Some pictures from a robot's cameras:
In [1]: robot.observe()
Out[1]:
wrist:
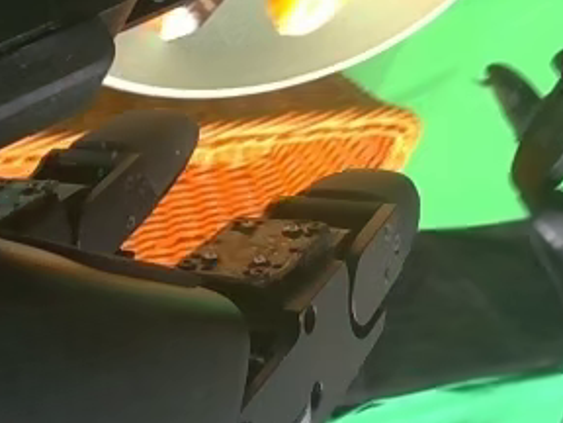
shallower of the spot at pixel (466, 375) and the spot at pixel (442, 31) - The spot at pixel (442, 31).
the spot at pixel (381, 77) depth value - 515 mm.
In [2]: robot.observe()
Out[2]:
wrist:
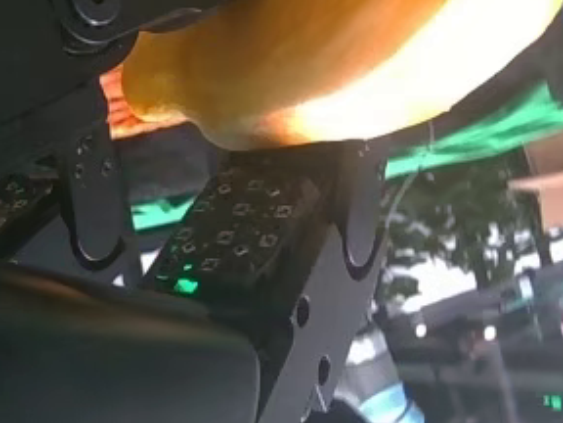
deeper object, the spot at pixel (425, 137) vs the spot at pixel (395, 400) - The spot at pixel (395, 400).
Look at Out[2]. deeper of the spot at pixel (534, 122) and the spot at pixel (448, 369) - The spot at pixel (448, 369).
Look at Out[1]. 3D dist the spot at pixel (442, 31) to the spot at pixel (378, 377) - 599 mm.
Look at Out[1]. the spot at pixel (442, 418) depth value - 1211 mm.
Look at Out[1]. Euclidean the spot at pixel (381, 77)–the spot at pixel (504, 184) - 273 mm.
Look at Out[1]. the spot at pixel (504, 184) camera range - 737 mm.
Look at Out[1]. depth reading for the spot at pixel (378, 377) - 991 mm.
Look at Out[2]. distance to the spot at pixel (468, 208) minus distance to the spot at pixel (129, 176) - 3683 mm.
